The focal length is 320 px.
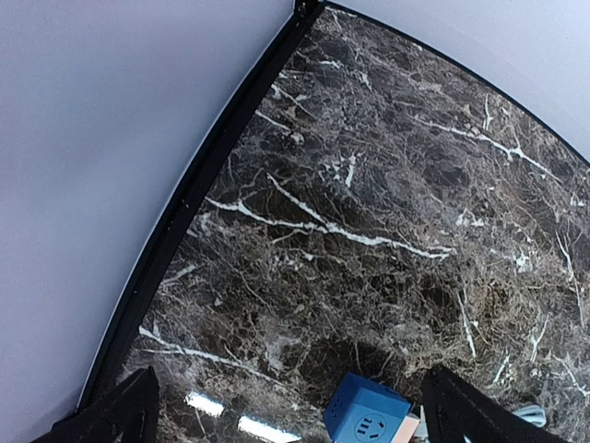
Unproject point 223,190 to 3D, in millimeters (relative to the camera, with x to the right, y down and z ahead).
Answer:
(-69, -35, 339)

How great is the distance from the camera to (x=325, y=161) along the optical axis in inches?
13.84

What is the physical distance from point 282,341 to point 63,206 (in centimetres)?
24.0

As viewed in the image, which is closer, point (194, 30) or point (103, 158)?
point (103, 158)

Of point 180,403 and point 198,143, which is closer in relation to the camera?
point 180,403

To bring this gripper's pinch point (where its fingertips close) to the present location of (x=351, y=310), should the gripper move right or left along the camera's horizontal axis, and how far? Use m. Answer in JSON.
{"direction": "right", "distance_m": 0.065}

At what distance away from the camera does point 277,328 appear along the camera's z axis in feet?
1.03

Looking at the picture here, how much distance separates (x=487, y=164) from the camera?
1.196 feet

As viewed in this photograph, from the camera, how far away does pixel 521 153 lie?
1.224ft

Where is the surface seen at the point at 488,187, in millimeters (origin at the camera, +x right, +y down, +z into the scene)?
(264, -46, 358)

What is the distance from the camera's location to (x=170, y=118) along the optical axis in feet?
0.94

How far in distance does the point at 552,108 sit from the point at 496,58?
0.443 feet

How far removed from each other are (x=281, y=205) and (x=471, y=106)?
1.026 feet

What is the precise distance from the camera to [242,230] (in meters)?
0.33

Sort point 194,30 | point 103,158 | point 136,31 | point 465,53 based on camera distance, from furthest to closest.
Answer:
point 465,53 > point 194,30 > point 103,158 > point 136,31

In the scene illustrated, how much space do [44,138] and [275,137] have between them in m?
0.25

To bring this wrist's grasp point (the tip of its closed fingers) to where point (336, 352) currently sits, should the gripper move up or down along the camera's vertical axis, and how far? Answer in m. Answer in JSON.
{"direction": "down", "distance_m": 0.081}

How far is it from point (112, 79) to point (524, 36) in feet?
1.64

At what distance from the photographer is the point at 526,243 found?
1.134ft

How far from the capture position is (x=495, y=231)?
0.35 metres

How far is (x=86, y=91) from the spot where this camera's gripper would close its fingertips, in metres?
0.21

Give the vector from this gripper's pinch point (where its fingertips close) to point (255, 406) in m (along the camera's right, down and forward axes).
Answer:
(-0.036, 0.139, 0.202)

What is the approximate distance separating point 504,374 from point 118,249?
19.19 inches

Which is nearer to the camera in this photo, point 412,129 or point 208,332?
point 208,332

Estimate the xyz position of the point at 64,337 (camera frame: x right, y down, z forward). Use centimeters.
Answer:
(-22.7, 11.7, 25.4)

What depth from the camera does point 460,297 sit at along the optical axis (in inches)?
12.89

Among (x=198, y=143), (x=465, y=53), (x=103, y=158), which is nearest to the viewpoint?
(x=103, y=158)
